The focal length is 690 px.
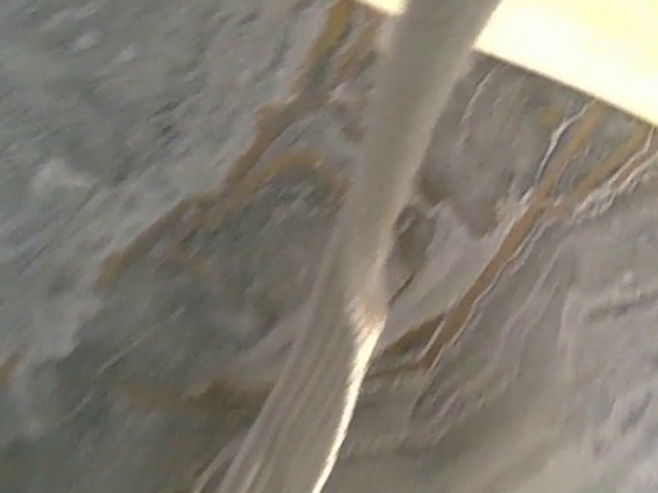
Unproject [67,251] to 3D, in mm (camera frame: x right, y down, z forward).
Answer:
(-43, 1, 115)

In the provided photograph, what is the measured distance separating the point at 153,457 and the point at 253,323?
29 mm

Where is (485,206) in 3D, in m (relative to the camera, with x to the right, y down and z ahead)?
(0.025, -0.006, 0.111)

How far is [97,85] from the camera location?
0.372ft

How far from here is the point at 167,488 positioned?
0.115 meters

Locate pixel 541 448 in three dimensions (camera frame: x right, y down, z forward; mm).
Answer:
(36, 34, 112)

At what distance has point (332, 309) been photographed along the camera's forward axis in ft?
0.370

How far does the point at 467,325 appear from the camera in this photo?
11.2 centimetres

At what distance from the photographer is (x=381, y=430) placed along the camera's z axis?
0.113 meters

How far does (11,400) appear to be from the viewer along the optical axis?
0.116 metres

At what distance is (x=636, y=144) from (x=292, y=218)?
0.183ft

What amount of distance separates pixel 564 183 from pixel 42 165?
0.084m

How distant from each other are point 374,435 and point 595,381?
0.124ft

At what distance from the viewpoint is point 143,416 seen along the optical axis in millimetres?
115

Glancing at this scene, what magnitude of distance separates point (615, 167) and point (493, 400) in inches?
1.66

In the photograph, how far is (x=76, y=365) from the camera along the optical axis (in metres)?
0.115

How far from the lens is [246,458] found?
0.376 ft
